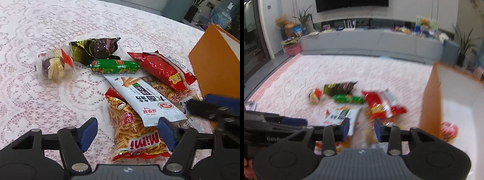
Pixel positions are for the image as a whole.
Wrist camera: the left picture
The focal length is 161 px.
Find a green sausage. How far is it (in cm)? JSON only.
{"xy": [115, 66], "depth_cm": 26.7}
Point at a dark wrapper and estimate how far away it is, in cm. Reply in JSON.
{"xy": [99, 46], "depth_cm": 27.1}
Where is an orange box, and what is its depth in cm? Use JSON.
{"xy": [220, 63], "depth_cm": 29.5}
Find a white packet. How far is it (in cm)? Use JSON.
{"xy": [144, 100], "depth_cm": 20.3}
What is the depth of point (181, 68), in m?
0.285
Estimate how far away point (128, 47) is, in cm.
34.6
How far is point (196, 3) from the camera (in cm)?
176.7
